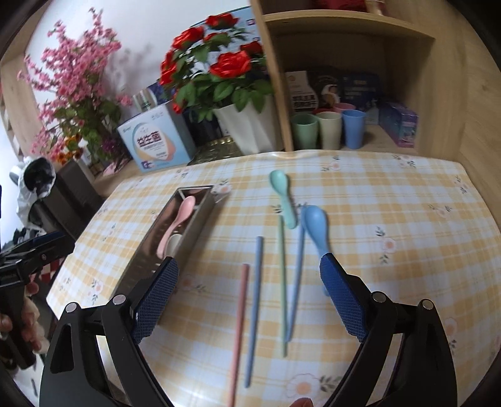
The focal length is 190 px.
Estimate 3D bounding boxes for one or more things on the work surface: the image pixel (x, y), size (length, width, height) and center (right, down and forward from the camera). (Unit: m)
1. blue spoon: [314, 219]; [0.087, 0.039, 0.021]; [0.106, 0.042, 0.281] m

